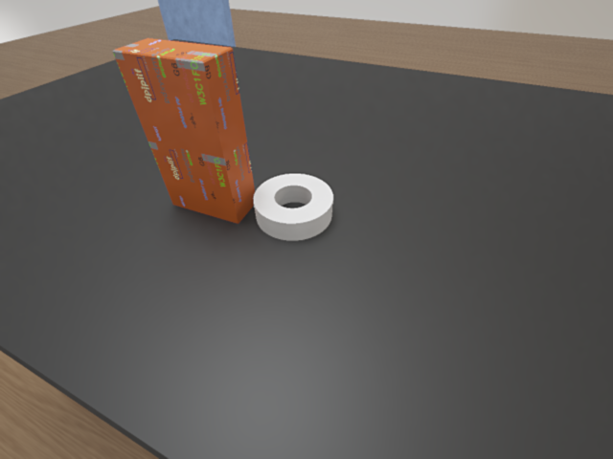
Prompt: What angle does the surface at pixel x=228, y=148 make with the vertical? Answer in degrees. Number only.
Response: 0

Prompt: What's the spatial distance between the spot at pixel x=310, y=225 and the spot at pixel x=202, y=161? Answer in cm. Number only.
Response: 9.4

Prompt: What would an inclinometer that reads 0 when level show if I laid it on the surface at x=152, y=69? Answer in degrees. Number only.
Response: 90

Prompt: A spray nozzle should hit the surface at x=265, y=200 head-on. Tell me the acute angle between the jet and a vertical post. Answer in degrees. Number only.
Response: 0

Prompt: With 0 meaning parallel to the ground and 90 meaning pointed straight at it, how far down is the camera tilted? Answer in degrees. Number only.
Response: 44

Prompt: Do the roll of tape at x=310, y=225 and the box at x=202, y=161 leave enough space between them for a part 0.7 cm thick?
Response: no

